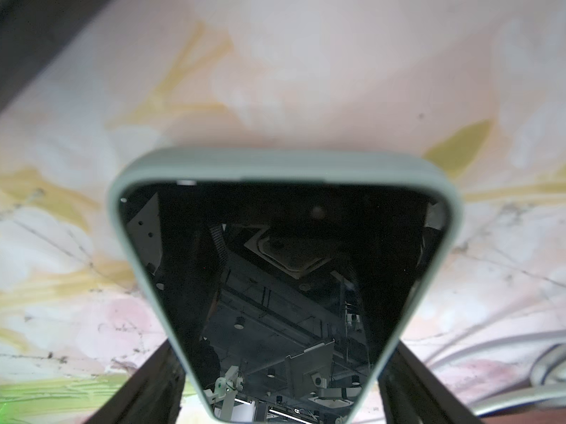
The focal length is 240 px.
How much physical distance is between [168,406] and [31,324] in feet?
0.22

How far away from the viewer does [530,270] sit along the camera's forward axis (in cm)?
8.8

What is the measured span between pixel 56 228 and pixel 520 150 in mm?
129

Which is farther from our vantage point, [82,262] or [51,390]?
[51,390]

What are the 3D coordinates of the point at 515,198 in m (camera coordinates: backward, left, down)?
(-0.070, -0.068, -0.004)

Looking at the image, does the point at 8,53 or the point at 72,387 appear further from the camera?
the point at 72,387

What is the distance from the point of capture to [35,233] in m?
0.07

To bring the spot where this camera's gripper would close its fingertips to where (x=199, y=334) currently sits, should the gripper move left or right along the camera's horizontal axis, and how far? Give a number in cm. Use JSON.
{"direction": "left", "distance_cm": 2.8}

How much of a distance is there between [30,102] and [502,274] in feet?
0.48

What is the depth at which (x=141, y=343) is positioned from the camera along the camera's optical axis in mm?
107

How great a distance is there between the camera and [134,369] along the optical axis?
0.12 metres

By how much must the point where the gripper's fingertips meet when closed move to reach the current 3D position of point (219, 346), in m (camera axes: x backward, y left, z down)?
(0.009, 0.022, -0.003)

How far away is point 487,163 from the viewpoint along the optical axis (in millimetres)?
63

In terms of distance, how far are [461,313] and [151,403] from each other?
120 millimetres

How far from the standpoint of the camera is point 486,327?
110 mm

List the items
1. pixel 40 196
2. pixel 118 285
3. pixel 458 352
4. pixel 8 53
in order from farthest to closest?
pixel 458 352, pixel 118 285, pixel 40 196, pixel 8 53

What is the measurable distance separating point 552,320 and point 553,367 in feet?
0.13

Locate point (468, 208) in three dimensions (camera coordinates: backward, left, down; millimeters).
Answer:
(-71, -55, -1)

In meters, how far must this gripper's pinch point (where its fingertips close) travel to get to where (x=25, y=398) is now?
0.16

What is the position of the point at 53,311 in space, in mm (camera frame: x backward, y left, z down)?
(-91, 88, 36)

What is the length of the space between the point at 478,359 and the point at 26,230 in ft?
0.65

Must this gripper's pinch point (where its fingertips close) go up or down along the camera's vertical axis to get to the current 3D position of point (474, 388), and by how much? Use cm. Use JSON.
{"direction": "down", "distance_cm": 5.4}

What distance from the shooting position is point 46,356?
0.361 feet

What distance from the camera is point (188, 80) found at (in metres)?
0.05

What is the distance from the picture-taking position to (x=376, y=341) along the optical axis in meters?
0.08

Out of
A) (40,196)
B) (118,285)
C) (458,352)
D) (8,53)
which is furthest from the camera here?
(458,352)
